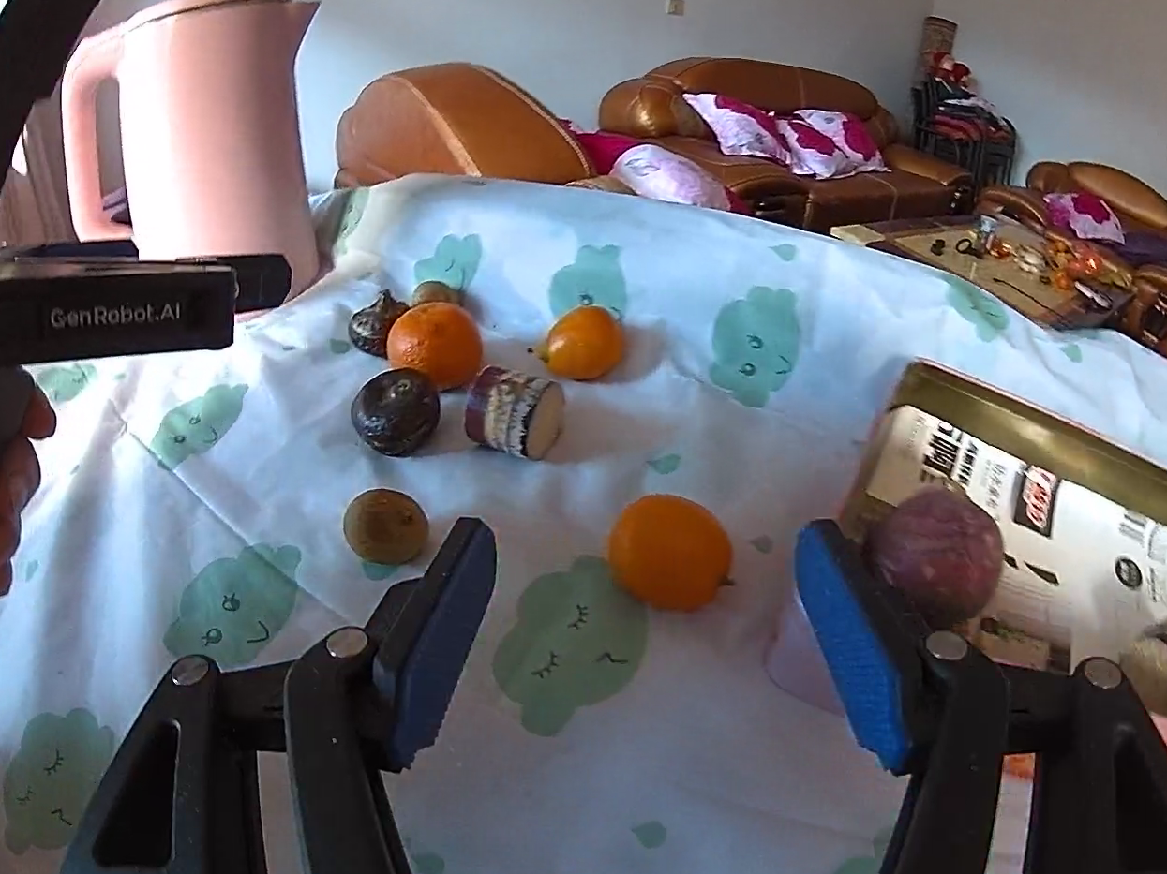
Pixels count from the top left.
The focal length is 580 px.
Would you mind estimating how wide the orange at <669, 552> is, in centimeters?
4 cm
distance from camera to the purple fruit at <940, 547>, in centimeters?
15 cm
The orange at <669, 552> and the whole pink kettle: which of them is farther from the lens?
the whole pink kettle
